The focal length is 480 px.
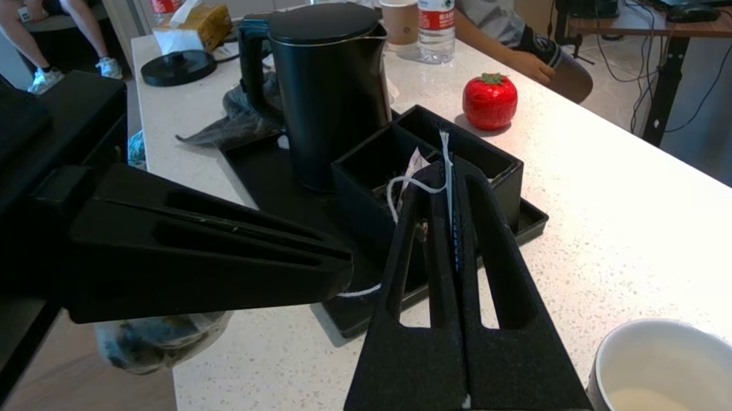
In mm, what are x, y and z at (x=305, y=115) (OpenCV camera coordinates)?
(-63, -97, 522)

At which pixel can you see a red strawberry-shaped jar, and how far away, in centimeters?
(489, 101), 61.8 centimeters

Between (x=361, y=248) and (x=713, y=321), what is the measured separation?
320 millimetres

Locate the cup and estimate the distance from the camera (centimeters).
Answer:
[684, 386], 28.2 centimeters

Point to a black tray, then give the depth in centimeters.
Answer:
(264,178), 61.9 centimeters

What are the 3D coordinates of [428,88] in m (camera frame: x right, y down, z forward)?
(0.106, -0.195, 0.787)

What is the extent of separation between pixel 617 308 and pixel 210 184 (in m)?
0.489

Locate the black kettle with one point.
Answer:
(327, 88)

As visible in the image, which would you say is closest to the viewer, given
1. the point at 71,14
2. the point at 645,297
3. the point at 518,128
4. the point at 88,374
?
the point at 645,297

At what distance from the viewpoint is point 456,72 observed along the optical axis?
0.825 m

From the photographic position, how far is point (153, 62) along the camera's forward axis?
0.946m

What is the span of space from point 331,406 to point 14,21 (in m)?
3.453

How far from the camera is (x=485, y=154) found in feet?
1.517

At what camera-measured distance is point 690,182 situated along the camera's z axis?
519 millimetres

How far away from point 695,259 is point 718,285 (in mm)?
35

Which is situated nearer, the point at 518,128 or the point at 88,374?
the point at 518,128

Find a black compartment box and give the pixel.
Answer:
[497,170]

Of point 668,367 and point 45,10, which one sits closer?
point 668,367

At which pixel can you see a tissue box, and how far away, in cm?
(193, 30), 94.8 cm

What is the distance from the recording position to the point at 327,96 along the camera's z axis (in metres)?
0.501

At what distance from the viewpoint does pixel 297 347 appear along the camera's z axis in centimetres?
41.6

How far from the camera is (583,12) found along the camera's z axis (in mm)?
1148

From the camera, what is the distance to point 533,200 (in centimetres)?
53.0
